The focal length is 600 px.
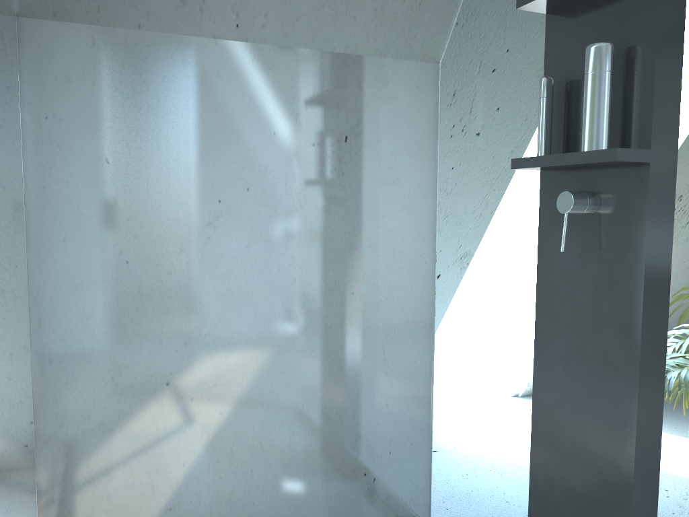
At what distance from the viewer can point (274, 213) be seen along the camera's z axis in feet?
4.80

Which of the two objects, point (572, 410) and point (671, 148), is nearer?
point (671, 148)

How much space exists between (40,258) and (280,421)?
68cm

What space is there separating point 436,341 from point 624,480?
2.31ft

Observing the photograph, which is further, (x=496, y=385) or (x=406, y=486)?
(x=406, y=486)

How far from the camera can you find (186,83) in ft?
4.45

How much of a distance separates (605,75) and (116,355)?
1.14 metres

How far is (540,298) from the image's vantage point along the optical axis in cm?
117

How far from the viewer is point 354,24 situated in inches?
57.2

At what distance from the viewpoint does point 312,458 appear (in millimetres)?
1559

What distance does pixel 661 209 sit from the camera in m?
0.95

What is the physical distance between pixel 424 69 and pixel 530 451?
985 mm

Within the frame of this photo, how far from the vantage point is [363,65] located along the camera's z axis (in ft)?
4.99

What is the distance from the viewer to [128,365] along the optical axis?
1.36m

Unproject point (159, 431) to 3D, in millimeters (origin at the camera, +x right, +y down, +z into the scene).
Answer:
(-435, 406, 1400)

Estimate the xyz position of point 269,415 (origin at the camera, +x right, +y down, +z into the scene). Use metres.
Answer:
(-0.19, 0.40, 1.50)

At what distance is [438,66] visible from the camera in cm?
160

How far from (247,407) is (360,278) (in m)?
0.43

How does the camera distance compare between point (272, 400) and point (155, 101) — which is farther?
point (272, 400)

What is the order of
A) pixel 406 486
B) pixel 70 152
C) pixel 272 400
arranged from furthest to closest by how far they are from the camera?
1. pixel 406 486
2. pixel 272 400
3. pixel 70 152

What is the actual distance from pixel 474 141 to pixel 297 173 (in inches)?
17.5

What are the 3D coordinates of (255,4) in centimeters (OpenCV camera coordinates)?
(-20, -57, 135)

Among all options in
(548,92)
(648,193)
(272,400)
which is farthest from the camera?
(272,400)
